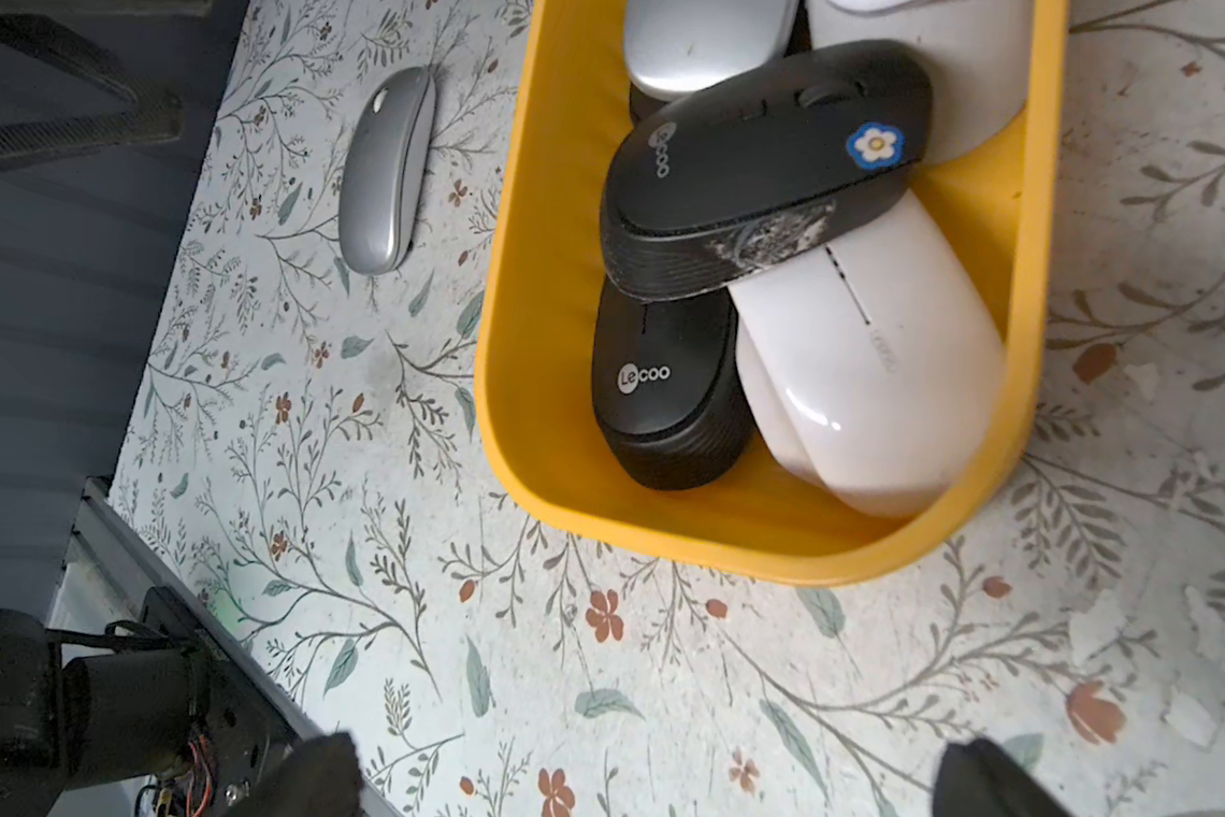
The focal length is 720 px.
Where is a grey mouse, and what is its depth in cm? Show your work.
Location: (387, 149)
Edges: (364, 273), (402, 69)
Span in the image = √((402 - 364)² + (273 - 69)²) = 208 px
True span ≈ 10.6 cm
Distance = focal length × true span / span in the image = 720 × 10.6 / 208 = 36.7 cm
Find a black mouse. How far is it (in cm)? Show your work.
Location: (766, 163)
Edges: (600, 235), (931, 96)
Span in the image = √((931 - 600)² + (235 - 96)²) = 359 px
True span ≈ 9.1 cm
Distance = focal length × true span / span in the image = 720 × 9.1 / 359 = 18.3 cm
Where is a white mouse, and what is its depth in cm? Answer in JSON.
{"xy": [874, 338], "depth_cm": 18.1}
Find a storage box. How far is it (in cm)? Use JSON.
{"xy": [996, 217], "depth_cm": 20.9}
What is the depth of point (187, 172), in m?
0.63
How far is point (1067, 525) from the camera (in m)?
0.19
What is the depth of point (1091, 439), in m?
0.19
